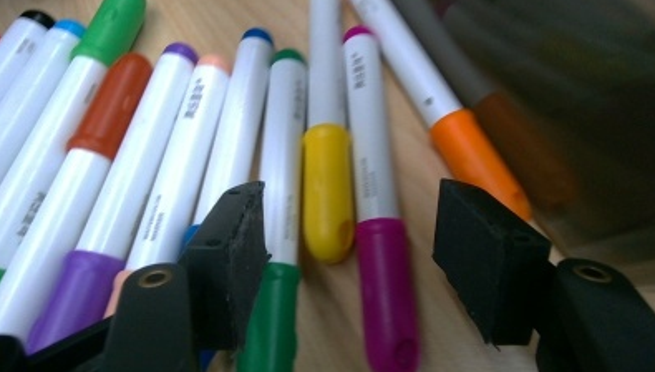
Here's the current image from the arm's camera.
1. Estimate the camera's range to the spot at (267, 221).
Estimated at 4.6 in.
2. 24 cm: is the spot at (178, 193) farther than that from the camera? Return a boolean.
false
